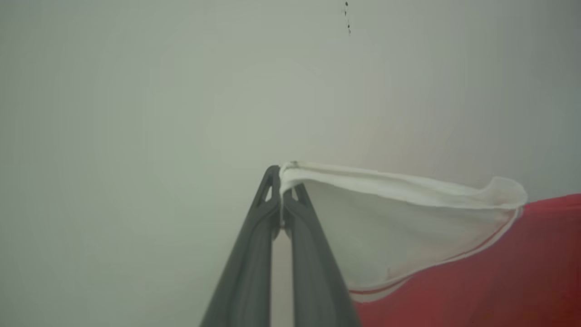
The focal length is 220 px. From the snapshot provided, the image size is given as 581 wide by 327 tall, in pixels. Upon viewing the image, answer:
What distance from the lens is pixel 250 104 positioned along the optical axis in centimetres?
32.8

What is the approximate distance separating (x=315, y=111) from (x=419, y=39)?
0.565ft

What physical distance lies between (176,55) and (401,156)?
1.107 feet

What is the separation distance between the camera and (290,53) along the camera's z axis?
0.31 m

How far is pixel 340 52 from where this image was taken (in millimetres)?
304

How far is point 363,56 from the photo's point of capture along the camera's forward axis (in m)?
0.29

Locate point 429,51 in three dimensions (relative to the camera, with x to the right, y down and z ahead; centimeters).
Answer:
(19.5, -14.7, 30.8)

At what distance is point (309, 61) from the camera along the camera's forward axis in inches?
12.21

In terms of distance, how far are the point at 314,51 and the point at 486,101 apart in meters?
0.30

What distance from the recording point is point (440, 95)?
13.29 inches

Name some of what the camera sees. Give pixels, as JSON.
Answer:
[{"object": "garment", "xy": [477, 281]}]

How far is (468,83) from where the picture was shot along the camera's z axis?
0.34 meters

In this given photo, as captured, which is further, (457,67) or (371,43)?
(457,67)

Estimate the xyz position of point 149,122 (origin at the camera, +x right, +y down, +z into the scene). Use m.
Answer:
(-0.206, -0.048, 0.320)

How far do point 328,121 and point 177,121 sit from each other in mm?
223

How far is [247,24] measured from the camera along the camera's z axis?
31.6cm

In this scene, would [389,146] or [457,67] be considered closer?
[389,146]
